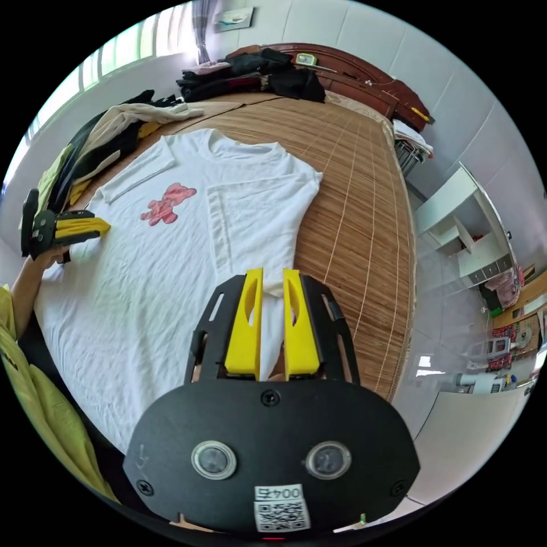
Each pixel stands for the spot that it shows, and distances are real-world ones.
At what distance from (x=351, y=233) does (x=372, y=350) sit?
194 millimetres

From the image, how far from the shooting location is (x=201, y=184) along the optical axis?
254 mm

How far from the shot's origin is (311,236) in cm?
24.4

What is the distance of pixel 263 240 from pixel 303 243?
6.1 cm

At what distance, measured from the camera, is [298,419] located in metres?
0.038

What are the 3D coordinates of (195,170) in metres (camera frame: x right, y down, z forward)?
(-0.170, -0.230, 0.267)

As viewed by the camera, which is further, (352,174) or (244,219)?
(352,174)

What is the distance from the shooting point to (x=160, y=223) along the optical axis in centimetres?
21.7

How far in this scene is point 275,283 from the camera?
7.92 inches

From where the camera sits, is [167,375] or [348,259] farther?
[348,259]

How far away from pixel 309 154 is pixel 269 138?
131mm

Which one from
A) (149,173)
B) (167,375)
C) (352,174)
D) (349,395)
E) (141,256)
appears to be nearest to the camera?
(349,395)

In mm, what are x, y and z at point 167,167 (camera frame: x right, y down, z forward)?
(-248, -254, 262)

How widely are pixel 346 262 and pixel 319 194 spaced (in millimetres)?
150

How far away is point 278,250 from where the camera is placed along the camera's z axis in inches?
8.67

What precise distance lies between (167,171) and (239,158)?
0.547 ft

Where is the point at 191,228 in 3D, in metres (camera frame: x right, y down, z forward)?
(-0.131, -0.077, 0.220)

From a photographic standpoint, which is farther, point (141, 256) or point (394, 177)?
point (394, 177)

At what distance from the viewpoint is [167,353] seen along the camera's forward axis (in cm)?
15.4

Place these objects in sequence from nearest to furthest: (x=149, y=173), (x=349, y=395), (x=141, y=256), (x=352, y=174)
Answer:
(x=349, y=395)
(x=141, y=256)
(x=149, y=173)
(x=352, y=174)

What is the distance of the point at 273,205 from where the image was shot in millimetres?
251

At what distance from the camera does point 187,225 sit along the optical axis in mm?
221

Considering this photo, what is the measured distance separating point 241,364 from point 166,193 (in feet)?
1.092
